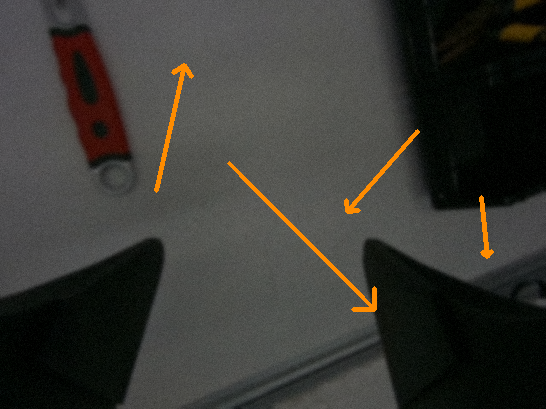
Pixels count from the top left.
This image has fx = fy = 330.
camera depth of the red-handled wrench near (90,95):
258mm
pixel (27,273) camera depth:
275mm
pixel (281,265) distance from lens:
336mm
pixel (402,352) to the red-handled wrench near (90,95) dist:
276mm
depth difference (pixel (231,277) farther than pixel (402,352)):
218mm
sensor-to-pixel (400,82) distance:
347mm
